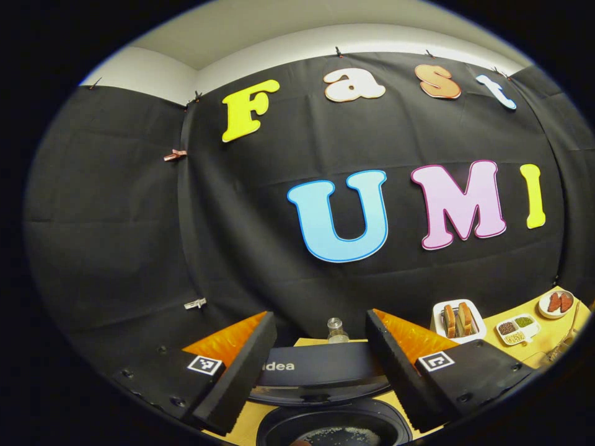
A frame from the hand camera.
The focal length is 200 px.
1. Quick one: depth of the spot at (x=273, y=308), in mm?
around 715mm
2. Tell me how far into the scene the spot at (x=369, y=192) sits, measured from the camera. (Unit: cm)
around 60.3cm
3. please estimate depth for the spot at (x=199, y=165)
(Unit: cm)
around 81.8cm
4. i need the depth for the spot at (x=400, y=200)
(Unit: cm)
around 57.1cm
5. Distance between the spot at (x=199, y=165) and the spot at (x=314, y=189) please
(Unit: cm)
around 57.6cm
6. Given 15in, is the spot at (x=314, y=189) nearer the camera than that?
nope
